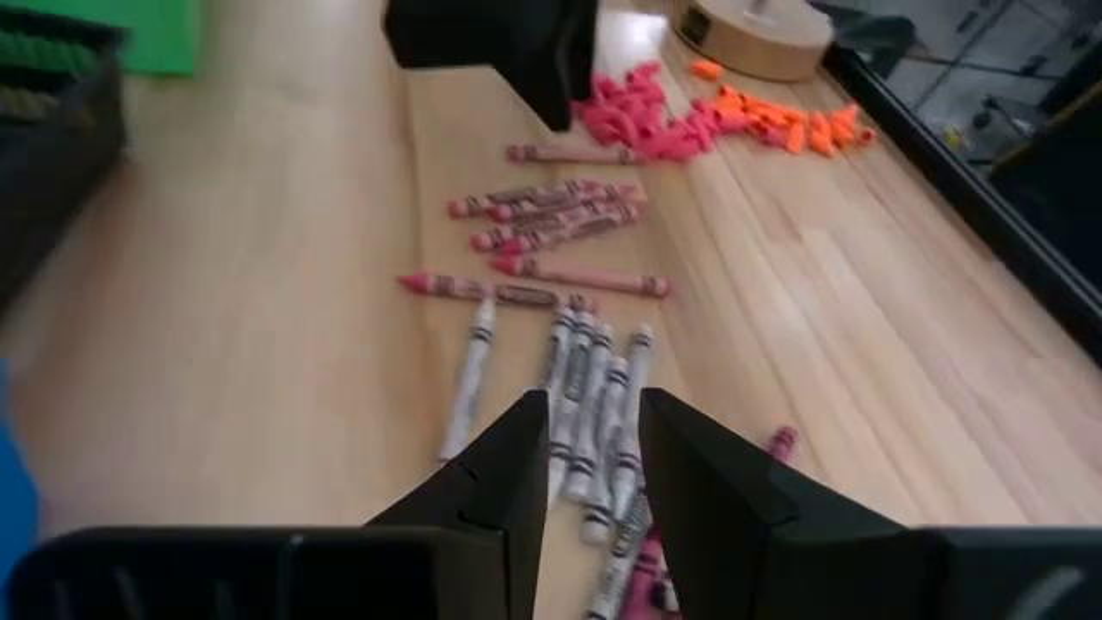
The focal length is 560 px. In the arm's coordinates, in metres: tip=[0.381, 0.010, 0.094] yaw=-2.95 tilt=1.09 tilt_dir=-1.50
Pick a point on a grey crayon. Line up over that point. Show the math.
Grey crayon: at (582, 458)
Going straight down, the gripper lands at: (511, 572)
Offset right in the picture ≈ 0.024 m
Offset up in the picture ≈ 0.040 m
Picture right, in the arm's axes = (cos(yaw), sin(yaw)) = (cos(-2.95), sin(-2.95)) = (-0.982, -0.190)
Picture up, in the arm's axes = (-sin(yaw), cos(yaw)) = (0.190, -0.982)
Move = offset right × picture right + offset up × picture up = 0.024 × (-0.982, -0.190) + 0.040 × (0.190, -0.982) = (-0.016, -0.044) m
New position = tip + move = (0.381, 0.010) + (-0.016, -0.044) = (0.365, -0.034) m
Distance to move = √((-0.016)² + (-0.044)²) = 0.047 m
Lined up to begin with (within 0.02 m)? 0.047 ≥ 0.02, so no
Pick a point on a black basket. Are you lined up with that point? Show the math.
Black basket: at (62, 130)
Going straight down, the gripper lands at: (511, 572)
Offset right in the picture ≈ -0.179 m
Offset up in the picture ≈ 0.126 m
Picture right, in the arm's axes = (cos(yaw), sin(yaw)) = (cos(-2.95), sin(-2.95)) = (-0.982, -0.190)
Picture up, in the arm's axes = (-sin(yaw), cos(yaw)) = (0.190, -0.982)
Move = offset right × picture right + offset up × picture up = -0.179 × (-0.982, -0.190) + 0.126 × (0.190, -0.982) = (0.200, -0.090) m
New position = tip + move = (0.381, 0.010) + (0.200, -0.090) = (0.581, -0.080) m
Distance to move = √(0.200² + (-0.090)²) = 0.219 m
Lined up (within 0.02 m)? 0.219 ≥ 0.02, so no
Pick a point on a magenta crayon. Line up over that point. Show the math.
Magenta crayon: at (529, 241)
Going straight down, the gripper lands at: (511, 572)
Offset right in the picture ≈ 0.002 m
Offset up in the picture ≈ 0.156 m
Picture right, in the arm's axes = (cos(yaw), sin(yaw)) = (cos(-2.95), sin(-2.95)) = (-0.982, -0.190)
Picture up, in the arm's axes = (-sin(yaw), cos(yaw)) = (0.190, -0.982)
Move = offset right × picture right + offset up × picture up = 0.002 × (-0.982, -0.190) + 0.156 × (0.190, -0.982) = (0.028, -0.154) m
New position = tip + move = (0.381, 0.010) + (0.028, -0.154) = (0.409, -0.144) m
Distance to move = √(0.028² + (-0.154)²) = 0.157 m
Lined up to begin with (within 0.02 m)? 0.157 ≥ 0.02, so no
